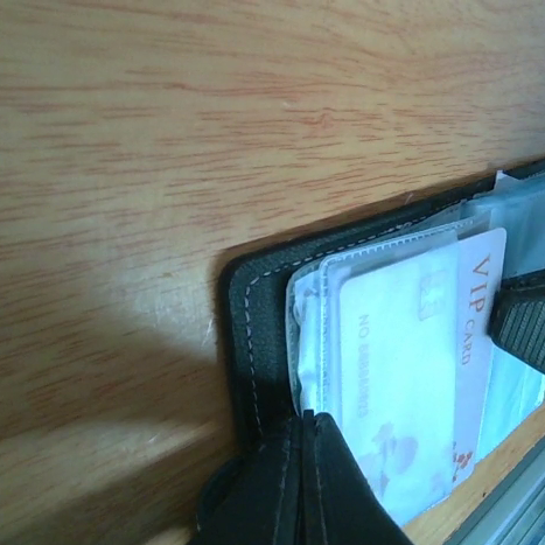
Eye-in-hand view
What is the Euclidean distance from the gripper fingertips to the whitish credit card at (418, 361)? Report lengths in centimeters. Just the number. 3.7
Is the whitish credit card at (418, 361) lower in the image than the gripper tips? no
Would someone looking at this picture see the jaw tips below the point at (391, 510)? no
